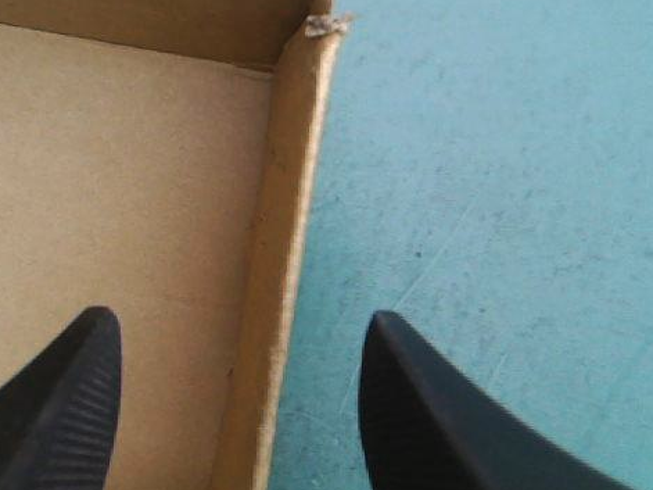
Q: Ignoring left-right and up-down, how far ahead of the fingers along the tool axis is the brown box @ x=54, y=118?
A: around 14.9cm
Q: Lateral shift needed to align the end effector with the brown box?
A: left 7.0cm
